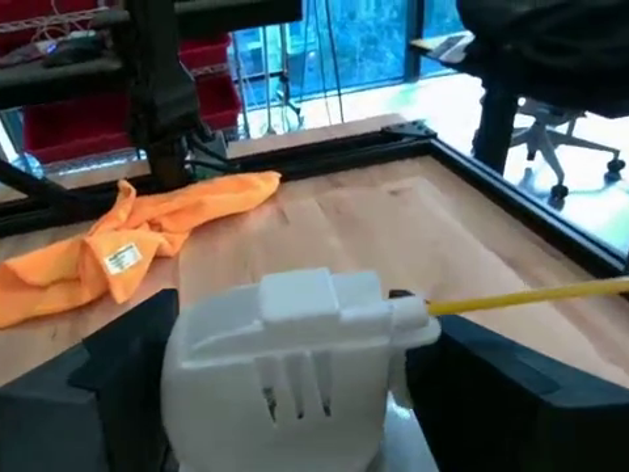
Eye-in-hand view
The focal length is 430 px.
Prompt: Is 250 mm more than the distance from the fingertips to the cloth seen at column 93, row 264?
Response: nope

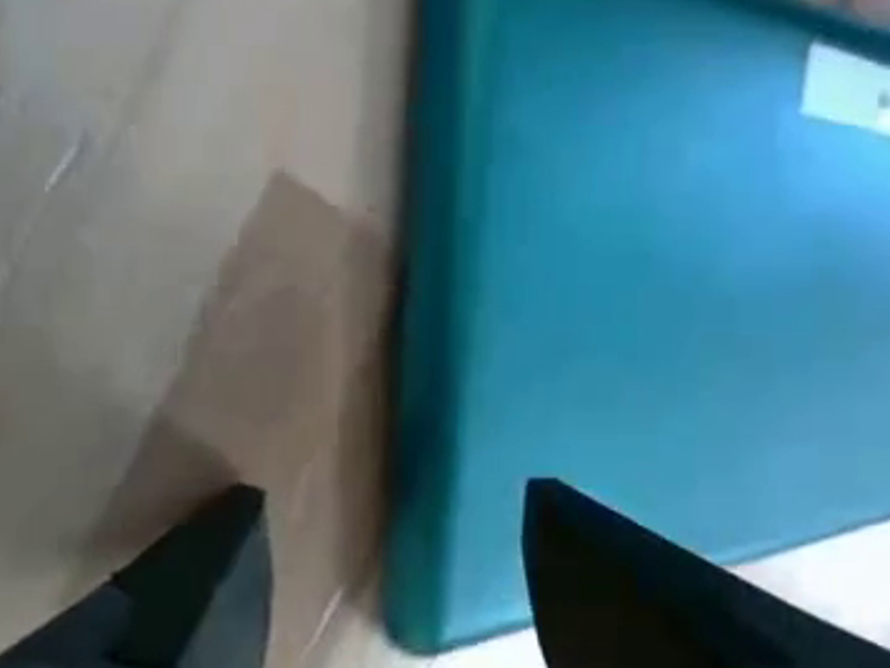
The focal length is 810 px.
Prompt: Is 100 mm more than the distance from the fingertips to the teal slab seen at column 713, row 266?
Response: yep

